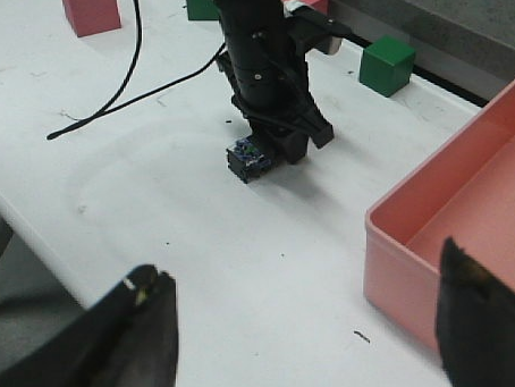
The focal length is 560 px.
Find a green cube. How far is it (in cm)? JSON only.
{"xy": [388, 59], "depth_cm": 66.9}
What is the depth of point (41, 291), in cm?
131.4
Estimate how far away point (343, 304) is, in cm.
48.0
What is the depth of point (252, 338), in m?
0.45
